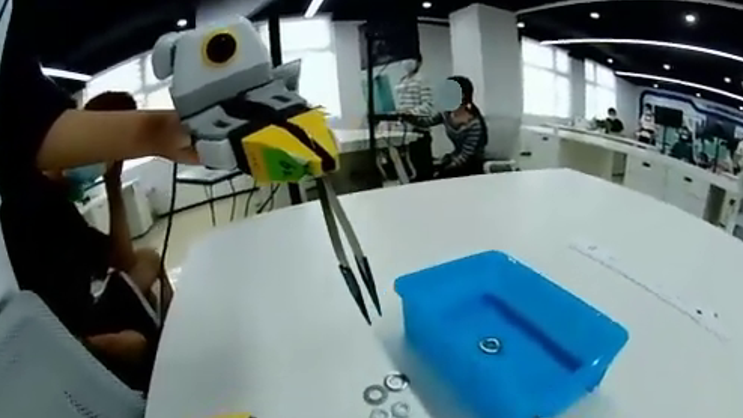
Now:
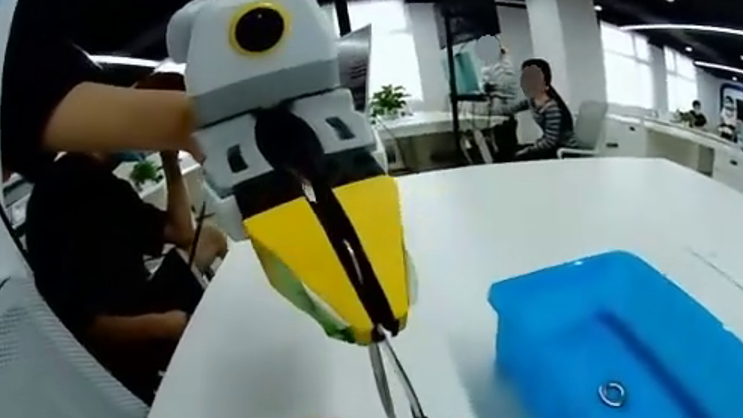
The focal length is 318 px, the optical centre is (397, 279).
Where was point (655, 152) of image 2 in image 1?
[564, 161]
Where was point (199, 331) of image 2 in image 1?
[169, 337]
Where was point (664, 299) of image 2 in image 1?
[525, 280]
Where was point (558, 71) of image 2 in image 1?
[478, 86]
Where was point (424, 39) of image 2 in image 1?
[347, 59]
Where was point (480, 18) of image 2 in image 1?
[401, 42]
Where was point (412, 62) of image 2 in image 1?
[334, 81]
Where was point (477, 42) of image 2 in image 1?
[396, 64]
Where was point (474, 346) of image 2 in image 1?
[390, 326]
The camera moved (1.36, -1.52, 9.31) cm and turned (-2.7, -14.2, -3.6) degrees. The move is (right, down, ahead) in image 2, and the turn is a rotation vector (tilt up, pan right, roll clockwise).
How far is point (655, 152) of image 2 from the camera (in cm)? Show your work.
Same point in image 1: (564, 161)
Lens distortion: too large to triangulate
Estimated depth ≈ 199.0 cm
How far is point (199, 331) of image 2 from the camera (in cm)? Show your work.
Same point in image 1: (169, 337)
Lens distortion: too large to triangulate
Estimated depth ≈ 26.1 cm
